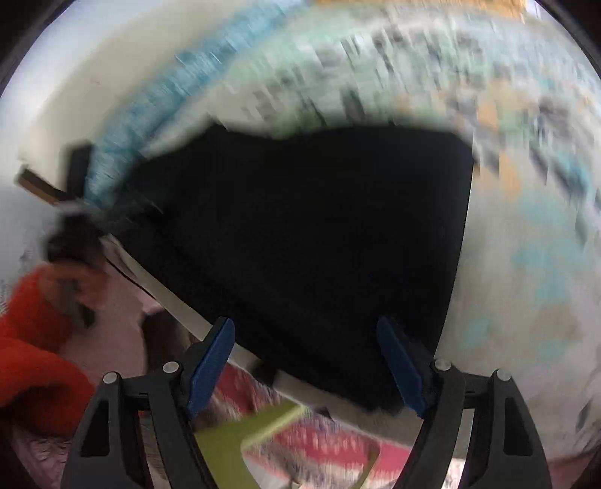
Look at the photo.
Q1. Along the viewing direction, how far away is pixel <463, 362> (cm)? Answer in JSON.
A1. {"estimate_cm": 9.2}

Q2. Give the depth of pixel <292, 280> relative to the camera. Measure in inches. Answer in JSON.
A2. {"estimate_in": 5.6}

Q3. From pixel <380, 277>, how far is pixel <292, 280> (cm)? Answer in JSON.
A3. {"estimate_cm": 5.3}

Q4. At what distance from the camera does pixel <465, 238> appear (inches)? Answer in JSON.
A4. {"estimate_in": 4.6}

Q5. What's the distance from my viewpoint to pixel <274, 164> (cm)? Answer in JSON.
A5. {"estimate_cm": 19.4}

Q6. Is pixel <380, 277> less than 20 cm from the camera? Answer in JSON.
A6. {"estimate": true}

